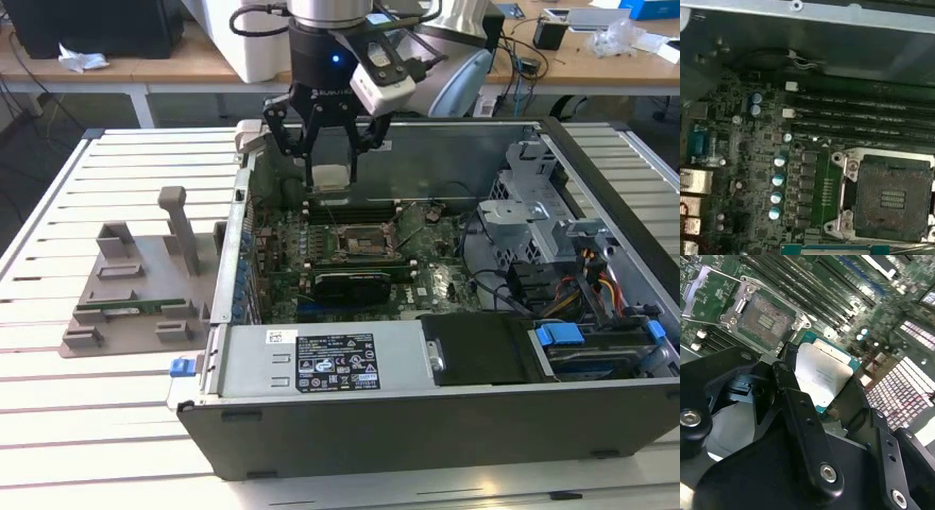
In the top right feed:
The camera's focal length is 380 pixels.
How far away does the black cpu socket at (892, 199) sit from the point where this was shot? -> roughly 297 mm
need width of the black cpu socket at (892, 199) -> roughly 58 mm
